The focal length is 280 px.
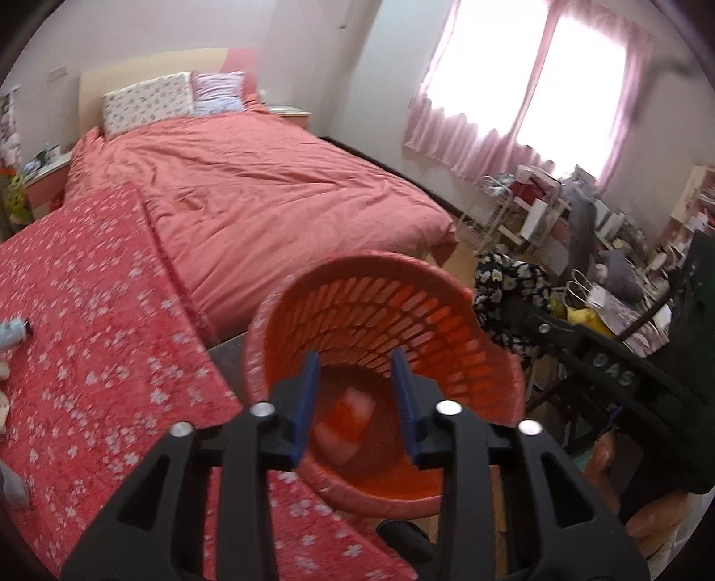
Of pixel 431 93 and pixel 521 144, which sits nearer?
pixel 521 144

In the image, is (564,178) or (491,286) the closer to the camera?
(491,286)

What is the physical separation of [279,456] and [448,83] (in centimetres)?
260.1

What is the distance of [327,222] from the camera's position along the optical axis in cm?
77.8

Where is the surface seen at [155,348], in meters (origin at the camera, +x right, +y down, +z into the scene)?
(-0.147, 0.041, 0.159)

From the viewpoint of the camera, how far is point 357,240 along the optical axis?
0.764 metres

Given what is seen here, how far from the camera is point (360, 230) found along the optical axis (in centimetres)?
79.4

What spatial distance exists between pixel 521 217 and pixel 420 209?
1115 millimetres

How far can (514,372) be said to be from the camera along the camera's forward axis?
244 mm

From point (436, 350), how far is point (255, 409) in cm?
31.5

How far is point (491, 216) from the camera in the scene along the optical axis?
2.018m

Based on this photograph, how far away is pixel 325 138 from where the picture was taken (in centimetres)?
281.1

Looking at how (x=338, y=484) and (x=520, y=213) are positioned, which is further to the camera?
(x=520, y=213)

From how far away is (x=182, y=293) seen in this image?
438 mm

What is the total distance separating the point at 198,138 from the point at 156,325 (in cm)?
144.6

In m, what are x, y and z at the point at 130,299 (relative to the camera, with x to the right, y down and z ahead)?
(-0.194, 0.006, 0.176)

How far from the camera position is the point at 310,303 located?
0.304 metres

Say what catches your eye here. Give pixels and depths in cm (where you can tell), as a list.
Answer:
- red paper cup [346, 423]
- red slatted basket [452, 312]: 32.4 cm
- floral-clothed counter [103, 321]
